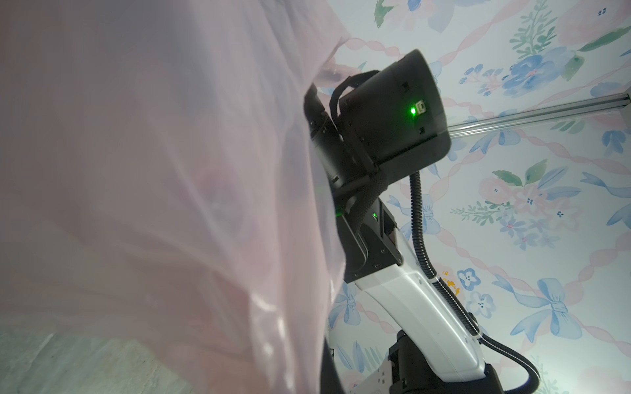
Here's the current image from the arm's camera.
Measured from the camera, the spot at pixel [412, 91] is 0.124 m away.
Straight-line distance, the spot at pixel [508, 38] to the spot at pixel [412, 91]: 0.672 m.
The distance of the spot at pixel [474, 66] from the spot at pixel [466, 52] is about 0.063 m.
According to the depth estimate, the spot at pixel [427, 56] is 0.578 m from the camera.
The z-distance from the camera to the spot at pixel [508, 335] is 0.636 m.
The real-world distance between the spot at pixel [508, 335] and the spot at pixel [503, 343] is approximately 0.025 m.
